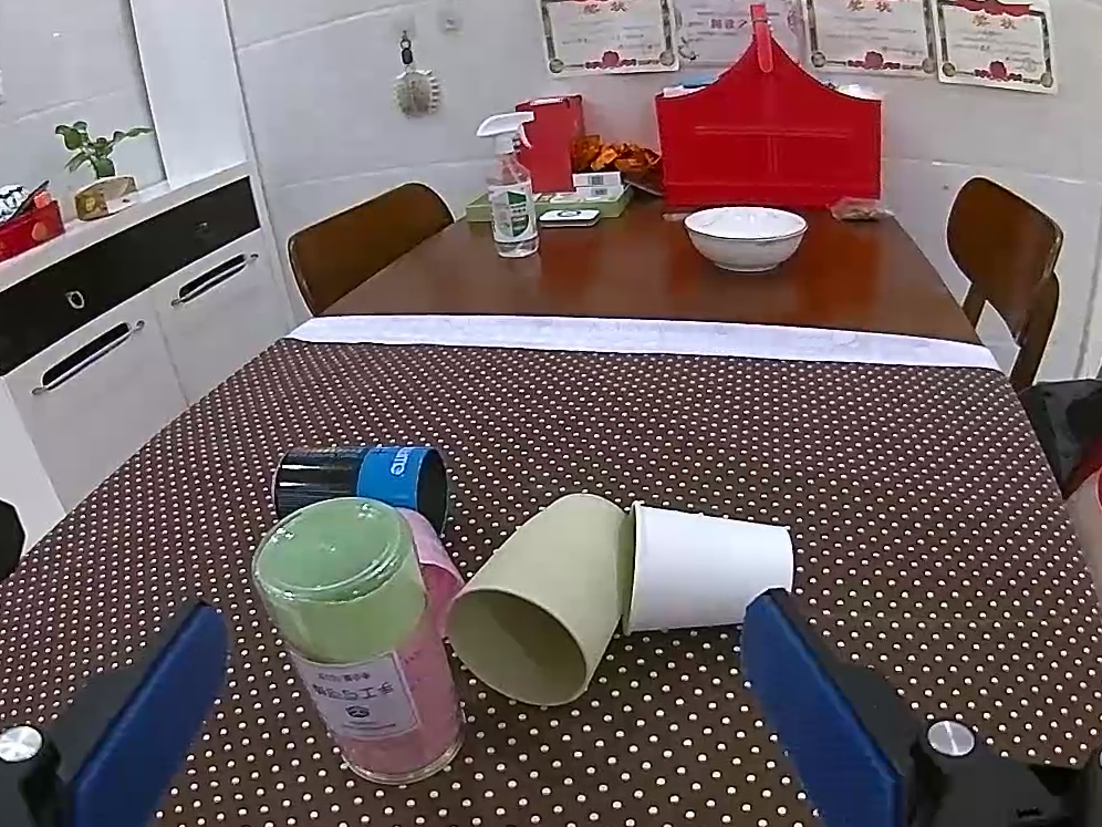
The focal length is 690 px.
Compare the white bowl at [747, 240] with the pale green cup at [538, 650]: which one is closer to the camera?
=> pale green cup
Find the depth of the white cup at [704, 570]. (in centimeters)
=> 33.1
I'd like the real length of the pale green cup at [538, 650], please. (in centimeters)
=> 11.9
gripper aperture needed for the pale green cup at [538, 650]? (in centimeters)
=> 7.2
